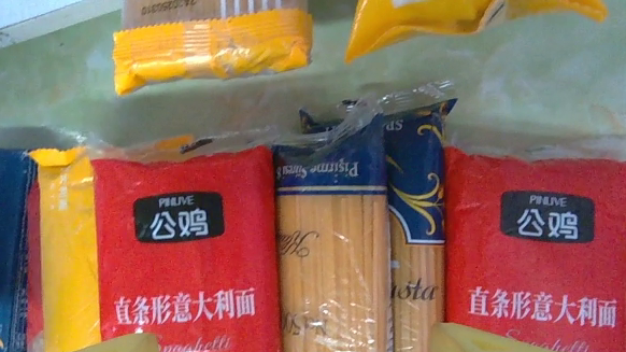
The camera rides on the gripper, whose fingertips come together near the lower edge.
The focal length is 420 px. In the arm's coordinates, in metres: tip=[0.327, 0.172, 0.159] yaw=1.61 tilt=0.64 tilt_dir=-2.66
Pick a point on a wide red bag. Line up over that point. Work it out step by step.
Wide red bag: pixel (189, 268)
Going straight down, the gripper lands at: (356, 295)
Error right in the image ≈ -0.068 m
Error up in the image ≈ 0.013 m
Image right, in the arm's axes = (cos(yaw), sin(yaw)) = (cos(1.61), sin(1.61)) = (-0.039, 0.999)
Image up, in the arm's axes = (-sin(yaw), cos(yaw)) = (-0.999, -0.039)
Move = error right × image right + error up × image up = -0.068 × (-0.039, 0.999) + 0.013 × (-0.999, -0.039) = (-0.010, -0.068) m
New position = tip + move = (0.327, 0.172) + (-0.010, -0.068) = (0.317, 0.104) m
Length of the move = √((-0.010)² + (-0.068)²) = 0.069 m
Lined up before moving (within 0.02 m)? 0.069 ≥ 0.02, so no
